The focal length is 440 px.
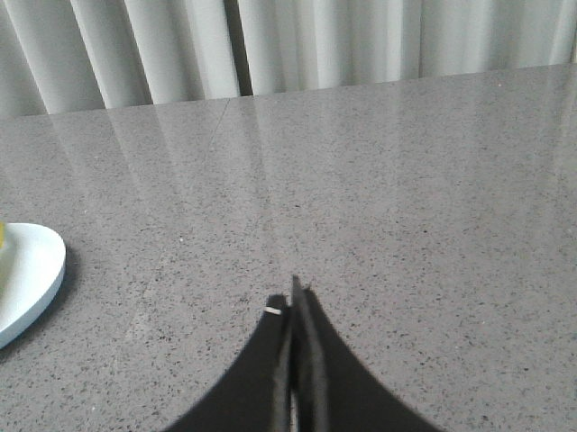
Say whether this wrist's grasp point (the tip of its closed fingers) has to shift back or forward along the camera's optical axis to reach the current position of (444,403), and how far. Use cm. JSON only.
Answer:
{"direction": "forward", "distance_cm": 13.7}

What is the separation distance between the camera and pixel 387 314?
31.3 centimetres

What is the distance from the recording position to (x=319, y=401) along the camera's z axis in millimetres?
68

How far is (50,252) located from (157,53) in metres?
0.448

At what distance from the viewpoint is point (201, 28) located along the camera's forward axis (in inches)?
28.13

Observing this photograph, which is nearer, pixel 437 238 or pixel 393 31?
pixel 437 238

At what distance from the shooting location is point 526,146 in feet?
1.628

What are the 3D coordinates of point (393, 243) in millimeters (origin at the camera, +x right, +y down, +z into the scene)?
(92, 32, 379)

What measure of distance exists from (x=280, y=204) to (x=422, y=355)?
21.4 centimetres

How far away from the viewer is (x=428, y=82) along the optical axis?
71.2cm

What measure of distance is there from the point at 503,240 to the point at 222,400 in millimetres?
351

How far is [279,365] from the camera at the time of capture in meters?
0.079

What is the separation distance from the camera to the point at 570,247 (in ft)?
1.151

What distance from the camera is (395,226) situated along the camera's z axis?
0.398 meters

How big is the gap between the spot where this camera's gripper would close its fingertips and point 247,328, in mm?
210

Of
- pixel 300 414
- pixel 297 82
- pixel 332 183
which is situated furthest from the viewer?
pixel 297 82

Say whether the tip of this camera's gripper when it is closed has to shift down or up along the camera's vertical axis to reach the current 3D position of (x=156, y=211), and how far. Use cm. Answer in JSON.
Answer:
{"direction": "up", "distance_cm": 2.5}

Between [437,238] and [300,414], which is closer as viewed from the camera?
[300,414]

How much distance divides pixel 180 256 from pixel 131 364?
0.373 feet

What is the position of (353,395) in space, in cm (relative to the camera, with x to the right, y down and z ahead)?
(1.1, 3.0, 6.9)

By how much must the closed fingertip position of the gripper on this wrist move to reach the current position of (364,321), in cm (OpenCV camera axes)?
(5.2, 4.9, 19.3)

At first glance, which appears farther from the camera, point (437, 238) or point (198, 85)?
point (198, 85)

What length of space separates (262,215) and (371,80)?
424 millimetres

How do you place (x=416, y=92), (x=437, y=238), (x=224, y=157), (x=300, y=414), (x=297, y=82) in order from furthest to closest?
(x=297, y=82), (x=416, y=92), (x=224, y=157), (x=437, y=238), (x=300, y=414)

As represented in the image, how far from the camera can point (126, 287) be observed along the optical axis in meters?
0.369

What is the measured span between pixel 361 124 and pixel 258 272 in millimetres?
311

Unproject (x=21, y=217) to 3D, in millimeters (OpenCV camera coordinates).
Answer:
(-289, 13, 490)
